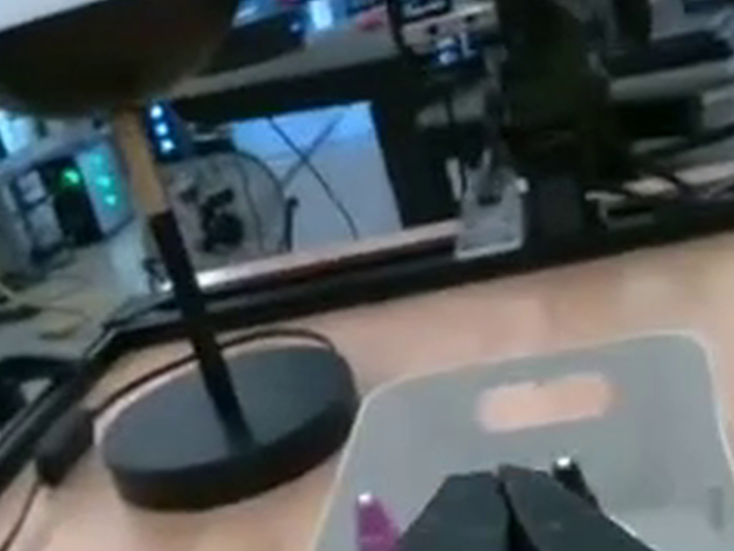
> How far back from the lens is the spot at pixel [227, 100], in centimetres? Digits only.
128.5
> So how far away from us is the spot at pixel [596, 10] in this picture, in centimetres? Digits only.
49.2
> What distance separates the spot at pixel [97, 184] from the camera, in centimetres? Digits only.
468.5
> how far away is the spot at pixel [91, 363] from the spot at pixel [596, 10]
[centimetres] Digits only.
45.9
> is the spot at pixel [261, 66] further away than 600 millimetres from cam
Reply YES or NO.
YES.
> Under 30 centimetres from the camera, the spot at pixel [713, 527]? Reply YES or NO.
NO.
